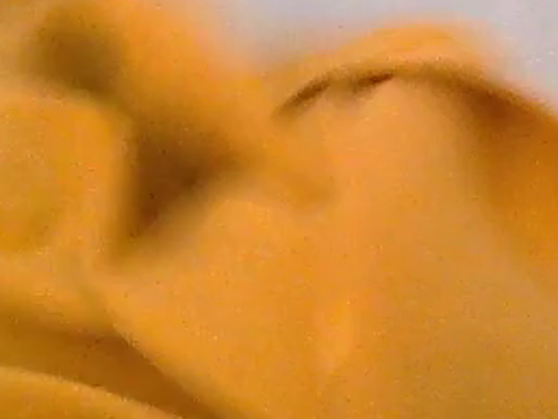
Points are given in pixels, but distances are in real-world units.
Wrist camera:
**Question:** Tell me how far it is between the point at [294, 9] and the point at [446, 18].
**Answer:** 6 cm or so.

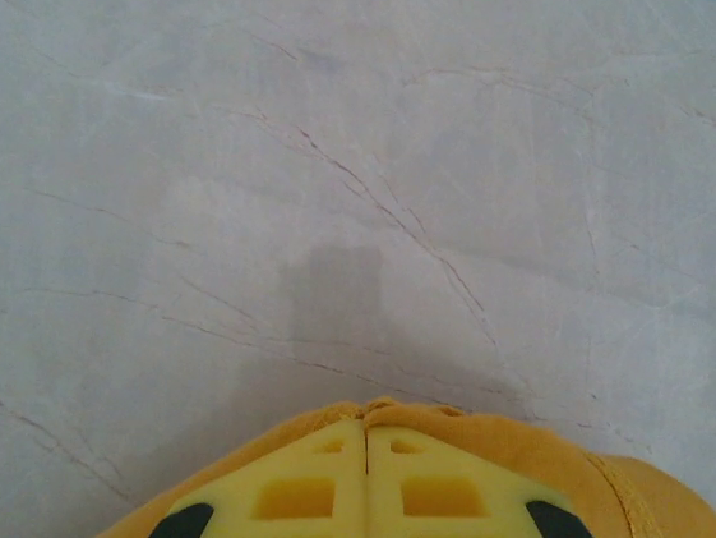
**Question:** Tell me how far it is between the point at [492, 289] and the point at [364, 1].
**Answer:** 10 cm or so.

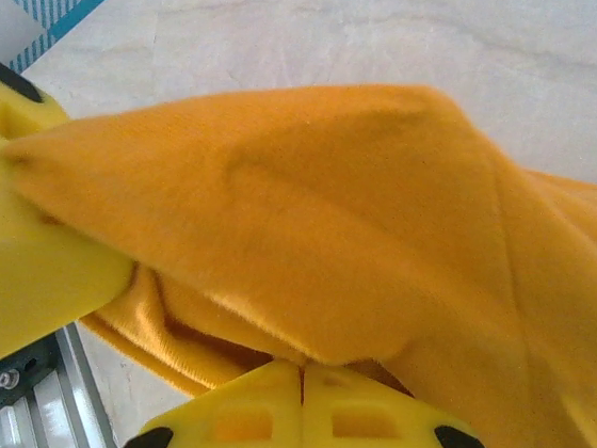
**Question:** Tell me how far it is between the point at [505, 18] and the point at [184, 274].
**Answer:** 30 cm or so.

